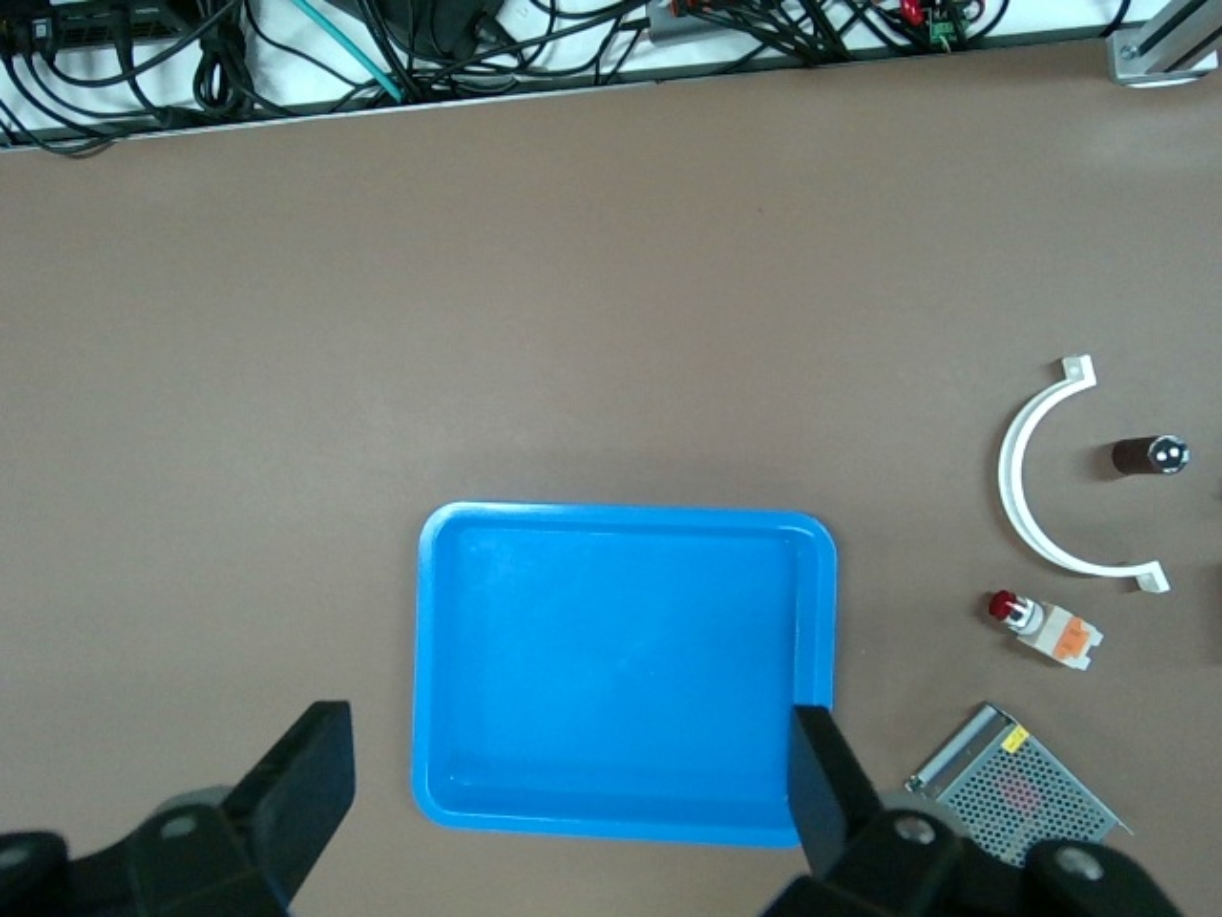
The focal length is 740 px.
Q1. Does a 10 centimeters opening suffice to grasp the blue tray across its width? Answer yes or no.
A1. no

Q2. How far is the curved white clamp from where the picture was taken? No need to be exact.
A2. 58 centimeters

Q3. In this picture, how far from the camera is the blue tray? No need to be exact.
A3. 62 centimeters

